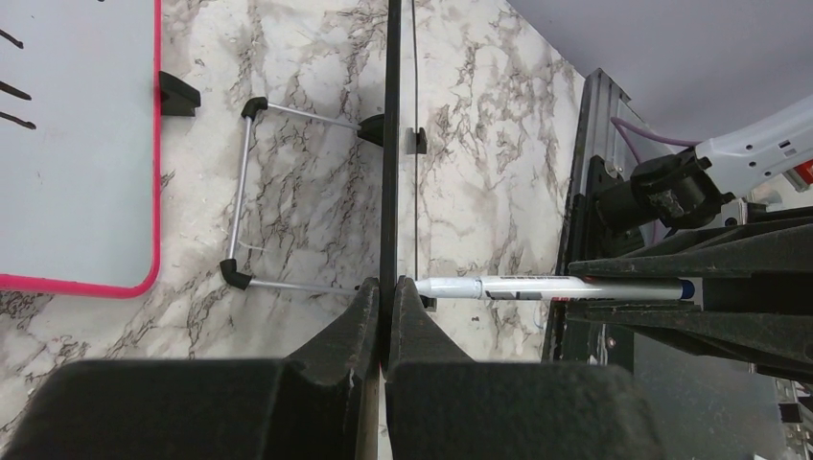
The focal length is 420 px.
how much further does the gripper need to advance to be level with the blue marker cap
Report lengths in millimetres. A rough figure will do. 14 millimetres
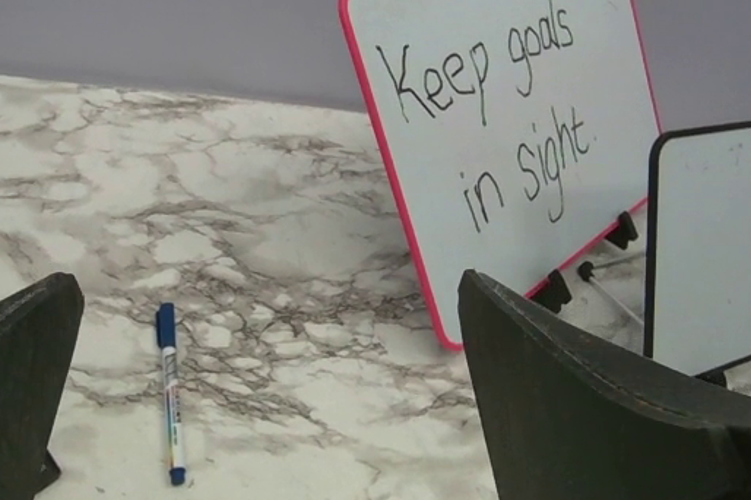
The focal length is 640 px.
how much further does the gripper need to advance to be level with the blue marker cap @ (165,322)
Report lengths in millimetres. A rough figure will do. 161 millimetres
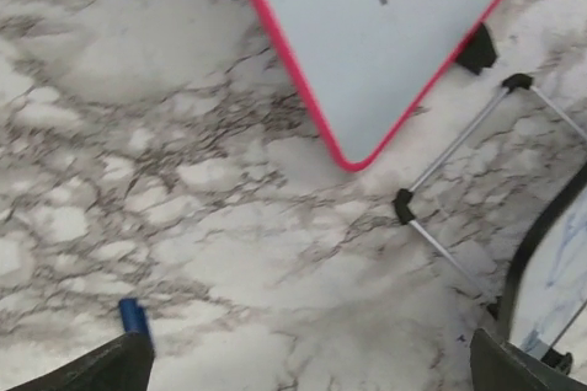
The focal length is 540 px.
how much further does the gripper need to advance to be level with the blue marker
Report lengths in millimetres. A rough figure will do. 102 millimetres
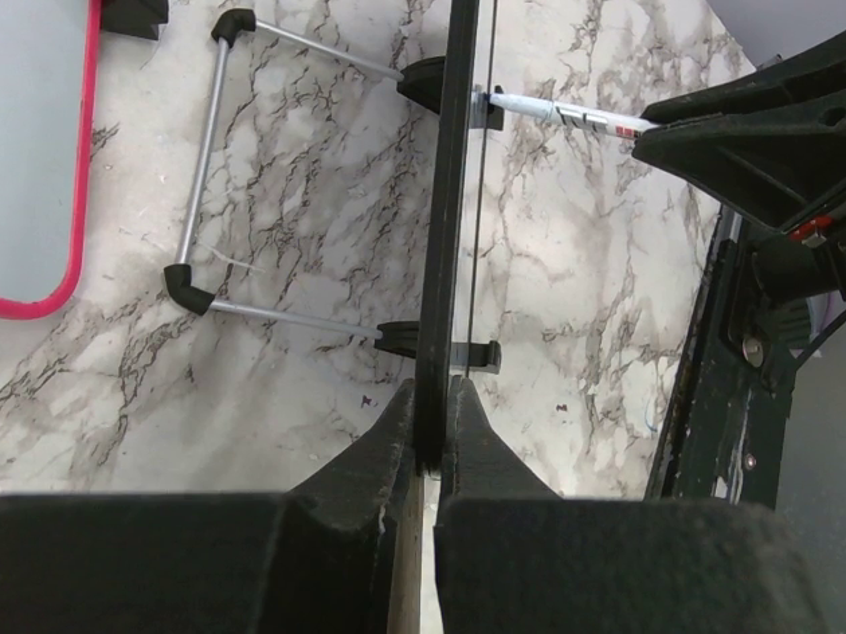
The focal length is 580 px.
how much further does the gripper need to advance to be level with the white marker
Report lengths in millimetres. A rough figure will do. 160 millimetres
